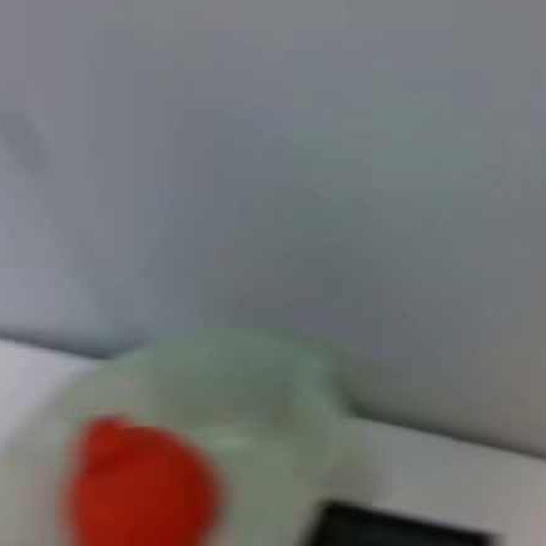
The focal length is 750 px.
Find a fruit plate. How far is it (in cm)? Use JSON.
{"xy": [250, 380], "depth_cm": 48.1}
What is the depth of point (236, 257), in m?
0.461
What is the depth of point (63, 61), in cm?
42.4
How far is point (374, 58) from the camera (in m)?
0.341
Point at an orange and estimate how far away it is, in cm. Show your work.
Position in the image: (135, 485)
Opposite edges: (71, 482), (215, 482)
Span in pixels = 215 − 71 = 144 px
Physical span ≈ 8.1 cm
Depth = focal length × physical span / span in pixels = 750 × 8.1 / 144 = 42.2 cm
